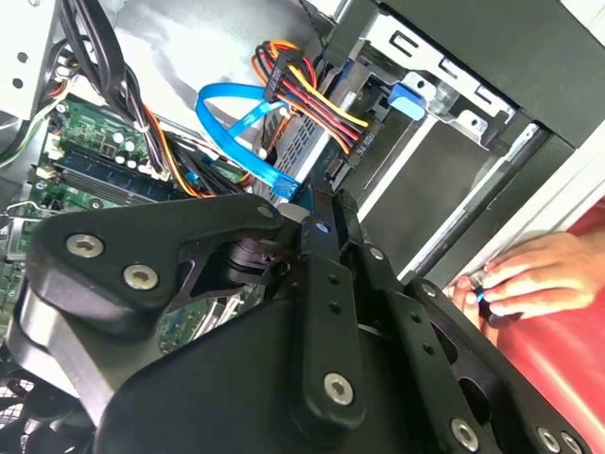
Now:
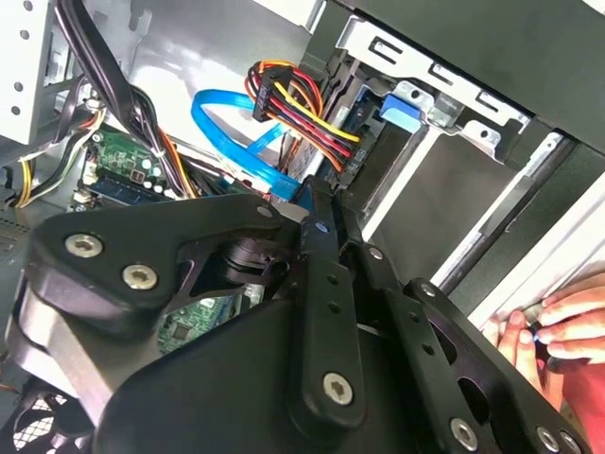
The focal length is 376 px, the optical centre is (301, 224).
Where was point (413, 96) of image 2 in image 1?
[419, 86]
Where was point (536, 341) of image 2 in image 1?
[480, 302]
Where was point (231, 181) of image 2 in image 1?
[214, 157]
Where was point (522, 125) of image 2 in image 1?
[508, 116]
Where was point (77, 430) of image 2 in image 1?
[50, 414]
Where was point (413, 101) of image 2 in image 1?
[418, 91]
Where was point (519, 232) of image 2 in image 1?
[498, 209]
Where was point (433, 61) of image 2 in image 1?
[443, 56]
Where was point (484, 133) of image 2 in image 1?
[474, 122]
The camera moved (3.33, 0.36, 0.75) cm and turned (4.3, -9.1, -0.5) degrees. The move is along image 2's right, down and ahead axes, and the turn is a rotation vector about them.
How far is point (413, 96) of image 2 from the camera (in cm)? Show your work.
Match in image 1: (419, 86)
Lens distortion: small
Without the rotation = (419, 86) rotated by (-4.3, 9.1, 0.5) degrees = (486, 111)
Disparity in x = 486 - 413 = 73 px
Pixels from centre = 486 - 301 = 185 px
Depth = (focal length × move right - pixels from centre × move ahead) / disparity = (376 × 3.33 - 185 × 0.75) / 73 = (1252.08 - 138.75) / 73 = 1113.33 / 73 = 15.3 cm
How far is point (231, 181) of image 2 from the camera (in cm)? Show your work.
Match in image 1: (214, 157)
Lens distortion: small
Without the rotation = (214, 157) rotated by (-4.3, 9.1, 0.5) degrees = (276, 187)
Disparity in x = 276 - 231 = 45 px
Pixels from centre = 276 - 301 = -25 px
Depth = (focal length × move right - pixels from centre × move ahead) / disparity = (376 × 3.33 - (-25) × 0.75) / 45 = (1252.08 - (-18.75)) / 45 = 1270.83 / 45 = 28.2 cm
